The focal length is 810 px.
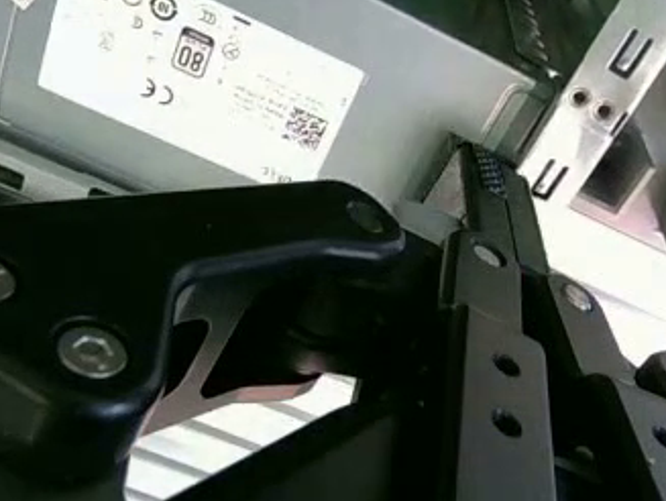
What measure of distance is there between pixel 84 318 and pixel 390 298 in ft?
0.157

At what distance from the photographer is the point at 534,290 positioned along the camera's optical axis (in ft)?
0.406

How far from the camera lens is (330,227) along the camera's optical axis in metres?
0.109

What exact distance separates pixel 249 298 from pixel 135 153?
0.461ft

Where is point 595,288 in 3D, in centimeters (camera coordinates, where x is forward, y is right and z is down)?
(41.8, 14.0, 2.0)

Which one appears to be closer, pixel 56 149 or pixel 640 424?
pixel 640 424

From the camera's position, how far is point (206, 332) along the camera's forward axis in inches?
3.84

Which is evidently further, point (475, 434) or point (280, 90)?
point (280, 90)

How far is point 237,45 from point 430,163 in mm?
59

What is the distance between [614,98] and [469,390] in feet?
0.419

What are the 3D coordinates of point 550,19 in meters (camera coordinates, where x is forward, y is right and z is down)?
(0.253, 0.070, -0.074)

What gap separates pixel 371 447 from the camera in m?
0.083

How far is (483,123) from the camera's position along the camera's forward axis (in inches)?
8.27

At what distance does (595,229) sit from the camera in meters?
0.399

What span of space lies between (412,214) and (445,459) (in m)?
0.064

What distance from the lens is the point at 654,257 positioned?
1.323 ft

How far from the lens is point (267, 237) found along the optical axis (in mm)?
102

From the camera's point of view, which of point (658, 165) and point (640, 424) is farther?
point (658, 165)

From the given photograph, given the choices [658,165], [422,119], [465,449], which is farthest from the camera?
[658,165]

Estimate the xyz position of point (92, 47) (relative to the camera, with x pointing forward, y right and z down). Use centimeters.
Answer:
(21.5, -6.1, -5.2)

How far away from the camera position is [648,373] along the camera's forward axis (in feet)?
0.367

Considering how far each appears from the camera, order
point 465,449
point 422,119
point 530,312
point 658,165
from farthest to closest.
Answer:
point 658,165, point 422,119, point 530,312, point 465,449

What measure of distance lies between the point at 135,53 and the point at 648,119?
24.4cm
